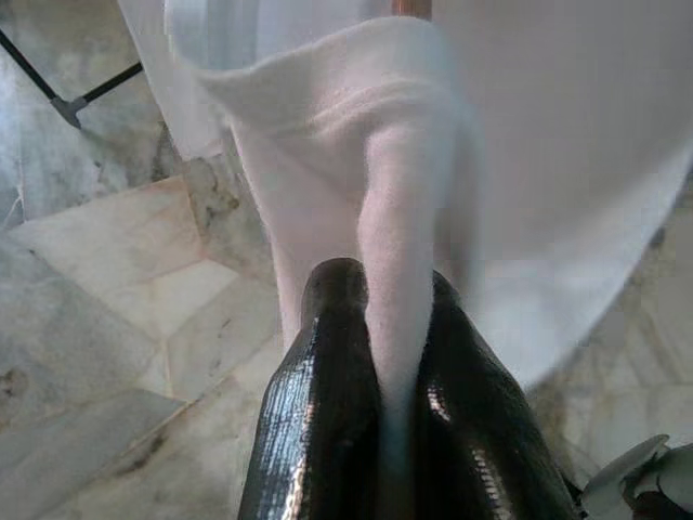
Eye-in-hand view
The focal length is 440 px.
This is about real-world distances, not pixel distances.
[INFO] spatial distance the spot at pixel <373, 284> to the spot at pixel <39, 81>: 105.2 centimetres.
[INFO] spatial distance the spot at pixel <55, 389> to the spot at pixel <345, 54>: 82.0 centimetres.
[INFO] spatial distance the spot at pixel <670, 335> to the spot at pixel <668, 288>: 9.5 centimetres.
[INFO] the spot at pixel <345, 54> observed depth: 7.2 centimetres.
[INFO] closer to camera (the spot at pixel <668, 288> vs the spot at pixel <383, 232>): The spot at pixel <383, 232>.
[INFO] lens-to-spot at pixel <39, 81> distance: 84.6 centimetres.
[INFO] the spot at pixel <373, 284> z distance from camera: 6.3 centimetres.
